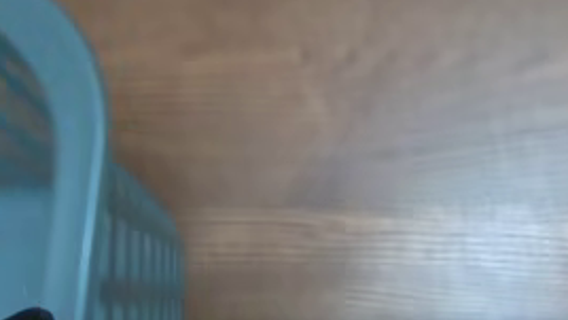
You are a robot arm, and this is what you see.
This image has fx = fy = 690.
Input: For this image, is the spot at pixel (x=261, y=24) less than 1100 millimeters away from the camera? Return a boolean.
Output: True
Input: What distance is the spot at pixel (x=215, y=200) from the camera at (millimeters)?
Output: 509 millimeters, roughly.
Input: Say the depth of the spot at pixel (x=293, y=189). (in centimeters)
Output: I'd say 50.3 centimeters.
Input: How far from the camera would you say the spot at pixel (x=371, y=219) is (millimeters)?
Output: The camera is 490 millimeters from the spot at pixel (x=371, y=219).
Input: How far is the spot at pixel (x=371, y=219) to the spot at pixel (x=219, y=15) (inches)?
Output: Just about 7.7 inches.
